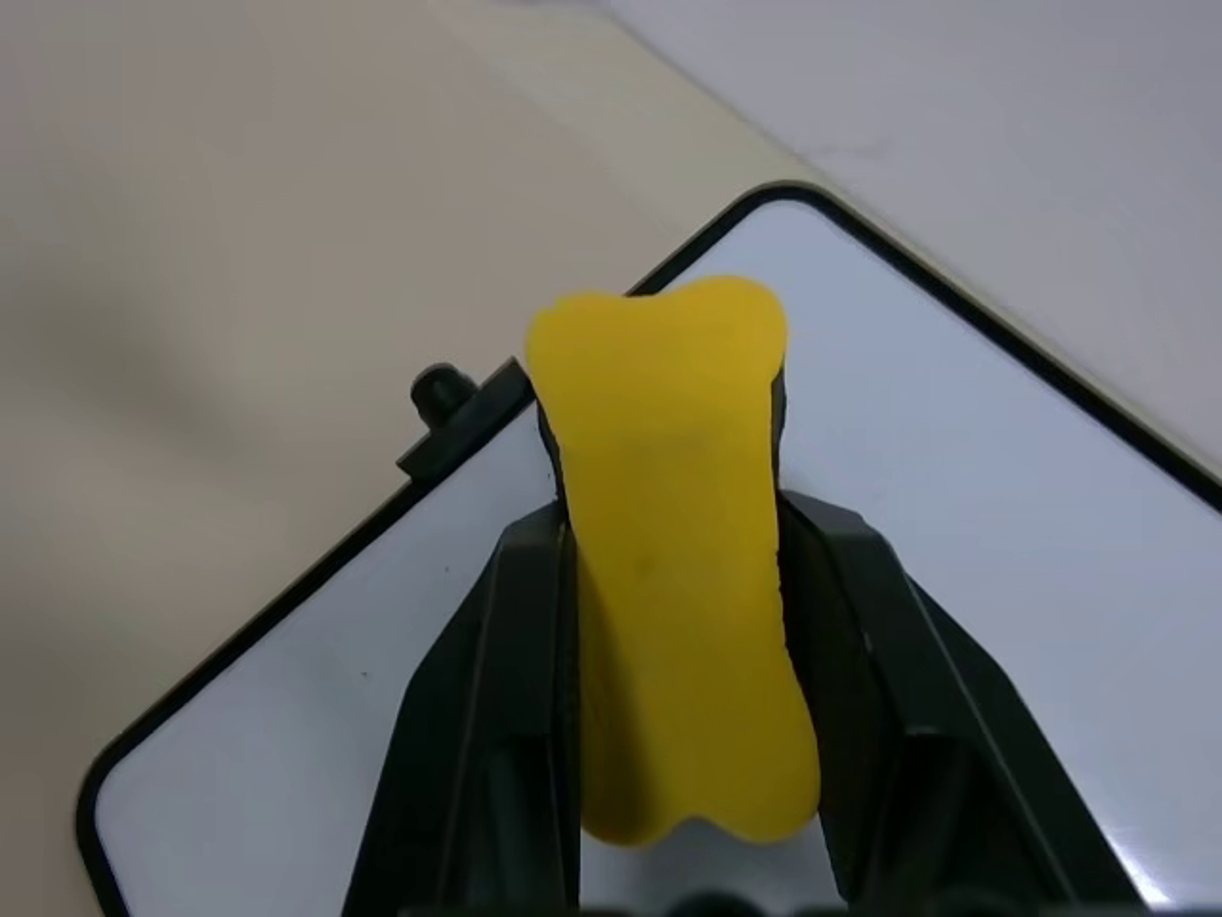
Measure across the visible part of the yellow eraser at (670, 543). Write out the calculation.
Actual size ≈ 6.0 cm
Opposite edges: (652, 297), (691, 815)
Size in pixels = √((691 − 652)² + (815 − 297)²) = 519 px
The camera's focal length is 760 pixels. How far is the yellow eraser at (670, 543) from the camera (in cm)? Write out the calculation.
Distance from the camera = focal length × actual size / size in pixels = 760 × 6.0 / 519 = 8.8 cm
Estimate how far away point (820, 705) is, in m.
0.078
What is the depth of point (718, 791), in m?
0.081
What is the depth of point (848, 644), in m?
0.070
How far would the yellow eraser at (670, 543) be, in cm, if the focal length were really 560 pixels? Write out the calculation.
Distance from the camera = focal length × actual size / size in pixels = 560 × 6.0 / 519 = 6.5 cm
